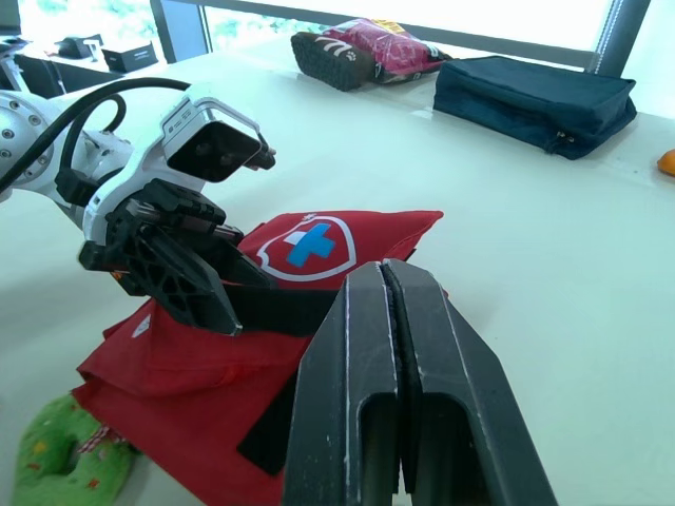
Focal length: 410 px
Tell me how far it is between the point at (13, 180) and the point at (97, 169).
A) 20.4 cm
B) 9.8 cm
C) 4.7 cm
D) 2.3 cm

C) 4.7 cm

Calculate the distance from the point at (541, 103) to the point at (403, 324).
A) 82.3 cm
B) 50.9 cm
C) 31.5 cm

B) 50.9 cm

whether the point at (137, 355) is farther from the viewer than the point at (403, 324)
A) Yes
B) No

A) Yes

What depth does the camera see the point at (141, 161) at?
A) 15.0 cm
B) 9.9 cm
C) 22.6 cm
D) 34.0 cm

C) 22.6 cm

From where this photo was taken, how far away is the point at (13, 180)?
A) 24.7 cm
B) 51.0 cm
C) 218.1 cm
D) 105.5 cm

A) 24.7 cm

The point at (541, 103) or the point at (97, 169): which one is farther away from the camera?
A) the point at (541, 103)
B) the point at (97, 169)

A) the point at (541, 103)

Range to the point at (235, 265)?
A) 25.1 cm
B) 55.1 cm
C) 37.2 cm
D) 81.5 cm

A) 25.1 cm

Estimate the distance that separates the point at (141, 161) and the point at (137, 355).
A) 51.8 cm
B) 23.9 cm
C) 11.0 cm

C) 11.0 cm

